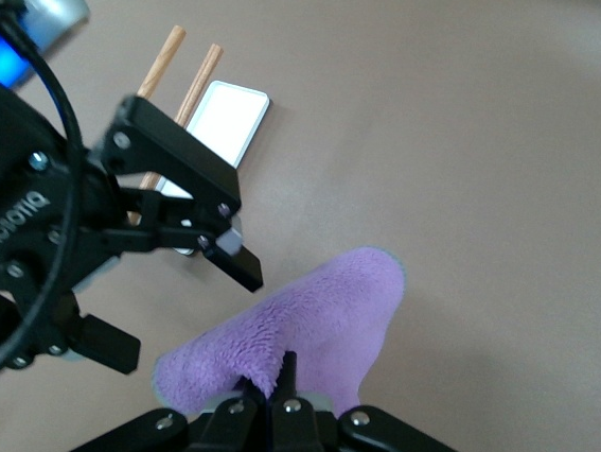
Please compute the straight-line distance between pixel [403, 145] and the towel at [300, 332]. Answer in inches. My estimate is 13.3 inches.
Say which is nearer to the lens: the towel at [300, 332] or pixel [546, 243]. Going with the towel at [300, 332].
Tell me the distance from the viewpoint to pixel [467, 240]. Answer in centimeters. I'd estimate 40.9 centimeters.
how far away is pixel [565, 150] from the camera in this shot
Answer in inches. Its depth is about 15.6 inches.
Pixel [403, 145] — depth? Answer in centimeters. Close to 46.0 centimeters.
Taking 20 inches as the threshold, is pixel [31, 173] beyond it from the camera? No
